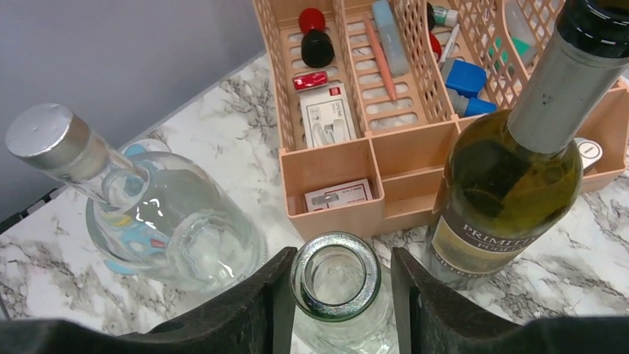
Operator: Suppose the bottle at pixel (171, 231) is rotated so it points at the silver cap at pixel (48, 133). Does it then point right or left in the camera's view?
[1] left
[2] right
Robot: [1]
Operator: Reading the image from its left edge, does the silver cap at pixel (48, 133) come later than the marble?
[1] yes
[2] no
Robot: [2]
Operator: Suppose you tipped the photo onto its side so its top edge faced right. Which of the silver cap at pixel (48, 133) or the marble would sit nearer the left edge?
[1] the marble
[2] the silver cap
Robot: [1]
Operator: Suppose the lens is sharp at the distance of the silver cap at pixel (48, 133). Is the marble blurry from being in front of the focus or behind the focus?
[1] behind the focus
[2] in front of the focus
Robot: [1]
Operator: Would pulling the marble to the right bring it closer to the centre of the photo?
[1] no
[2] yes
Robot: [1]
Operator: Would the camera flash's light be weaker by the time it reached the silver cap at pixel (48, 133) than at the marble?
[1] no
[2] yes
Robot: [1]
